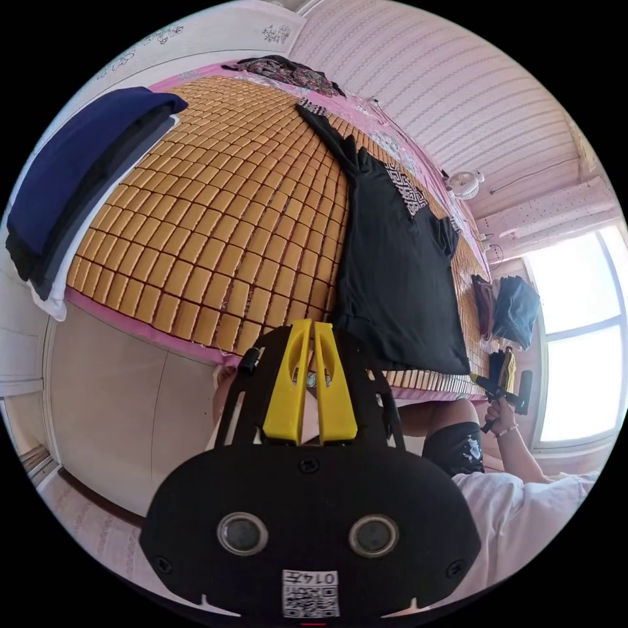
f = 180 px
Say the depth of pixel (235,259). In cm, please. 19.4 centimetres
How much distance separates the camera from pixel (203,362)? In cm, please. 56.5 centimetres
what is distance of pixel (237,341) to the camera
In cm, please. 18.6 centimetres
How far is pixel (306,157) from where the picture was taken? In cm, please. 28.4 centimetres
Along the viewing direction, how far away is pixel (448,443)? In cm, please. 35.8 centimetres
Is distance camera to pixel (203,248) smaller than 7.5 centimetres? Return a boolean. False
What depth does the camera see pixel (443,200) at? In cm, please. 73.2 centimetres
